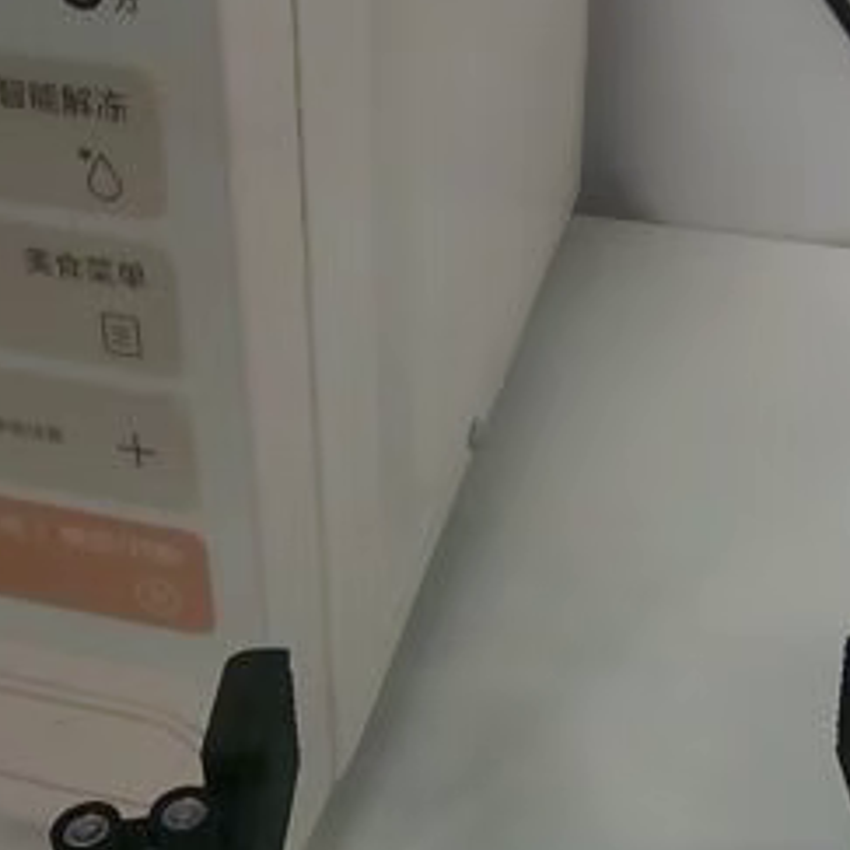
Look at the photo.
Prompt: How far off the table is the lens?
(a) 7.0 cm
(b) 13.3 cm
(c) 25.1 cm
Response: (c)

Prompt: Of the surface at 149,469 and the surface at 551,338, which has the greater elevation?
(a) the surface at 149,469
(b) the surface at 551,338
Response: (a)

